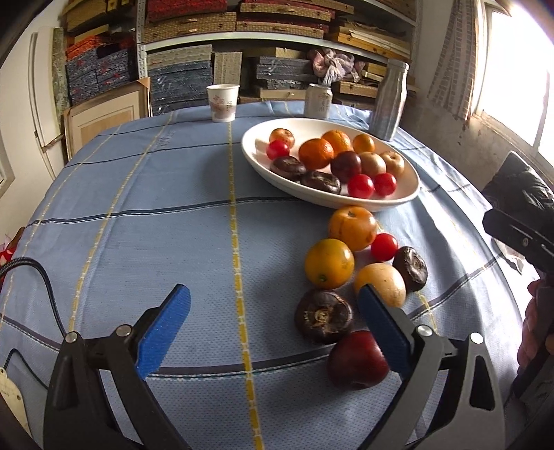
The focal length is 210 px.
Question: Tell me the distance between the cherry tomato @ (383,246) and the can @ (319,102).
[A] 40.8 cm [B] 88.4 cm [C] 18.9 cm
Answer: A

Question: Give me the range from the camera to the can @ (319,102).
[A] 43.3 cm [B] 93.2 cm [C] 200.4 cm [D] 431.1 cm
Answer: A

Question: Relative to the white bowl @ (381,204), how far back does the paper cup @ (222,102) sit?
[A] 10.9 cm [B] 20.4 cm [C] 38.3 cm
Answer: B

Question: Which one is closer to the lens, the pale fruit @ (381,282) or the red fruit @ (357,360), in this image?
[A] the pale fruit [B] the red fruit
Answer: B

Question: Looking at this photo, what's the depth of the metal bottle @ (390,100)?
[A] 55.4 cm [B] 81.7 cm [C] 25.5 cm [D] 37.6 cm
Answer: D

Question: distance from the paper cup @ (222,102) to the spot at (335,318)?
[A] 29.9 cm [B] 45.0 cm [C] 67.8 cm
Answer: B

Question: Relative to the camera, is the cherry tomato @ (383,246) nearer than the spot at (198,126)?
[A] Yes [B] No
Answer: A

